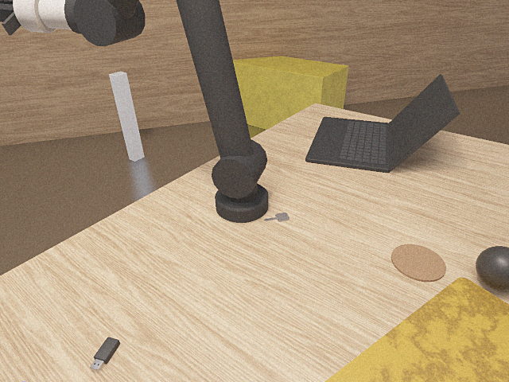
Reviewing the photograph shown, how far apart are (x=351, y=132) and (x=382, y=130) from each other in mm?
96

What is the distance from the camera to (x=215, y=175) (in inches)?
25.39

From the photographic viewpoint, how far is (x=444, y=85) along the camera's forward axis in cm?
87.6

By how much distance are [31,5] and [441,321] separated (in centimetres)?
84.2

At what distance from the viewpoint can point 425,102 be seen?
90.9cm

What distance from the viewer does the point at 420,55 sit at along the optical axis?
9.895 ft

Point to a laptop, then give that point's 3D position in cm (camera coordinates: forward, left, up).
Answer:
[384, 138], at (97.5, -36.7, 14.9)

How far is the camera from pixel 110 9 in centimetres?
57.5

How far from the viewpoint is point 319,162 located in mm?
877

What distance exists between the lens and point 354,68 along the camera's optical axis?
290.9 cm

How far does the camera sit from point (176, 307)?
0.516 metres

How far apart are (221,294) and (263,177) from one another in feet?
1.171

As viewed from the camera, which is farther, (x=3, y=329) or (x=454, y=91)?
(x=454, y=91)

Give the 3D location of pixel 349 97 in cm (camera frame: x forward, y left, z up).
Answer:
(304.0, -83.7, 82.3)

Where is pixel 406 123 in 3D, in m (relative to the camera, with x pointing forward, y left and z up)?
(0.927, -0.409, 0.180)

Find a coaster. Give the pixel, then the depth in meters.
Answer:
(418,263), 0.579 meters

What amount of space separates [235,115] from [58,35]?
2.208 meters

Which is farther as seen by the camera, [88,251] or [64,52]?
[64,52]

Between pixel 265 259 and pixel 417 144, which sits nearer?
pixel 265 259
